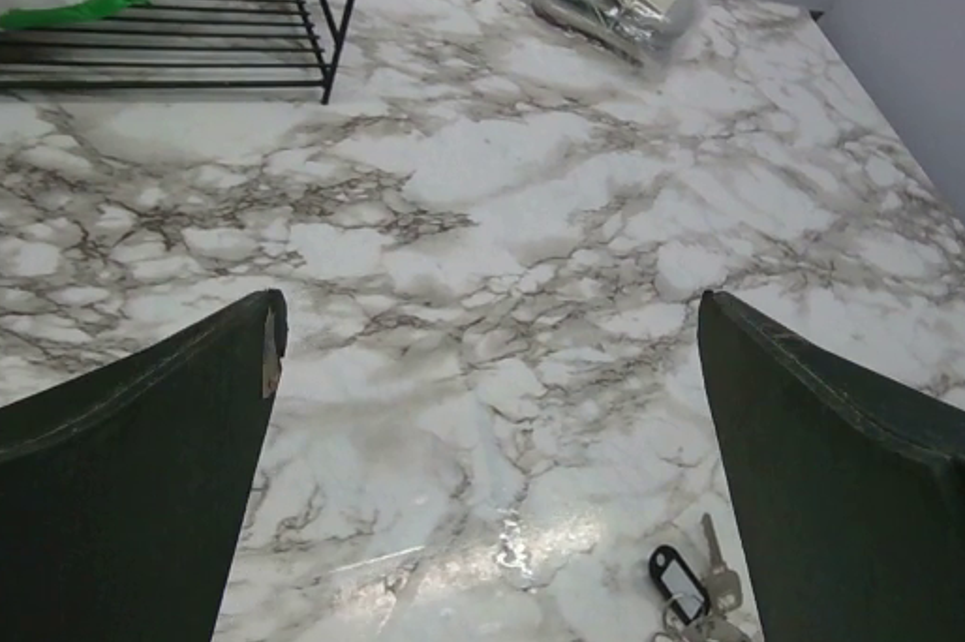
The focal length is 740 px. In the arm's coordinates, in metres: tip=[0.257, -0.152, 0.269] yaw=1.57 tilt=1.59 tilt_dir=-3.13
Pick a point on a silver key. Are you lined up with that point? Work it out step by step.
Silver key: at (723, 580)
Going straight down, the gripper lands at: (290, 608)
Offset right in the image ≈ 0.235 m
Offset up in the image ≈ 0.035 m
Image right, in the arm's axes = (cos(yaw), sin(yaw)) = (cos(1.57), sin(1.57)) = (0.001, 1.000)
Image up, in the arm's axes = (-sin(yaw), cos(yaw)) = (-1.000, 0.001)
Move = offset right · image right + offset up · image up = 0.235 · (0.001, 1.000) + 0.035 · (-1.000, 0.001) = (-0.035, 0.235) m
Target = tip + move = (0.257, -0.152) + (-0.035, 0.235) = (0.222, 0.083) m
Distance to move = √((-0.035)² + 0.235²) = 0.238 m
Lined up (within 0.02 m)? 0.238 ≥ 0.02, so no
